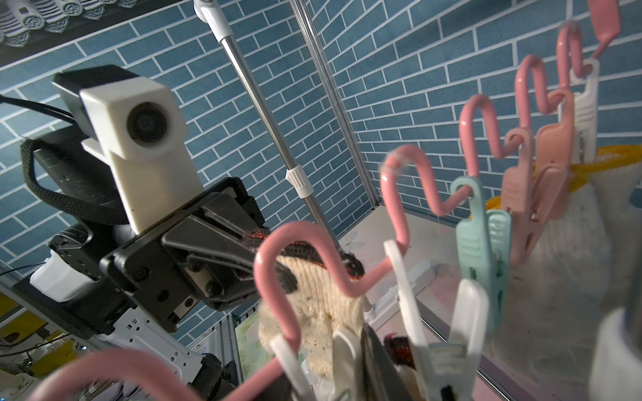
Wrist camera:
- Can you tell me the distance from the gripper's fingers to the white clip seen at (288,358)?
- 25 mm
